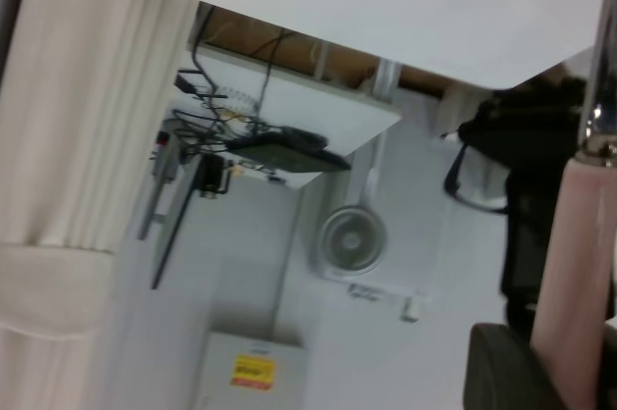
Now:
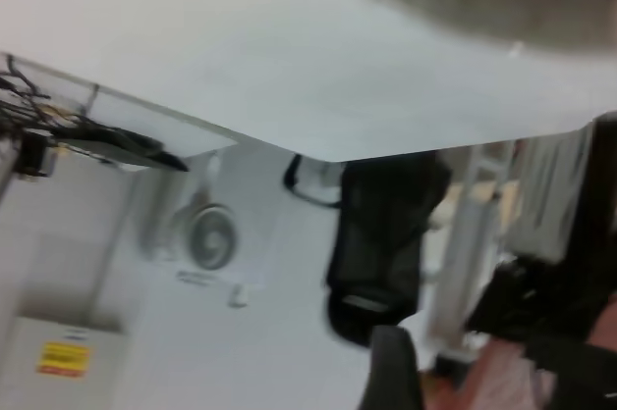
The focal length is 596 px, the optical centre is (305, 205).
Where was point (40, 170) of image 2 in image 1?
[219, 188]
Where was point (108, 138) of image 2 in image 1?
[277, 139]
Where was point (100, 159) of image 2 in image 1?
[269, 175]
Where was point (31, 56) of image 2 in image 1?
[219, 4]
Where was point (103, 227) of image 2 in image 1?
[275, 247]
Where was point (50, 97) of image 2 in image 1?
[227, 97]
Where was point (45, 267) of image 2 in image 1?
[227, 287]
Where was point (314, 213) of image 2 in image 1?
[480, 219]
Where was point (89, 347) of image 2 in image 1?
[271, 363]
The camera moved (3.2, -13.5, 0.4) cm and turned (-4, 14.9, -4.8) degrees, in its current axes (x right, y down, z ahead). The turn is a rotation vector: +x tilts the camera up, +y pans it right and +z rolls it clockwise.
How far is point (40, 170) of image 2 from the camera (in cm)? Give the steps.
Match in image 1: (219, 188)
Lens distortion: small
Without the rotation = (219, 188) rotated by (4, -14.9, 4.8) degrees = (54, 129)
Parallax in y = 129 − 170 = -41 px
Pixels from centre = 129 − 205 = -76 px
Depth = (focal length × move down − pixels from centre × move ahead) / parallax = (596 × (-13.5) − (-76) × 0.4) / (-41) = (-8046 − (-30.4)) / (-41) = -8015.6 / (-41) = 195.5 cm
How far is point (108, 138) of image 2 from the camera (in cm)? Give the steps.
Match in image 1: (277, 139)
Lens distortion: small
Without the rotation = (277, 139) rotated by (4, -14.9, 4.8) degrees = (123, 83)
Parallax in y = 83 − 138 = -55 px
Pixels from centre = 83 − 205 = -122 px
Depth = (focal length × move down − pixels from centre × move ahead) / parallax = (596 × (-13.5) − (-122) × 0.4) / (-55) = (-8046 − (-48.8)) / (-55) = -7997.2 / (-55) = 145.4 cm
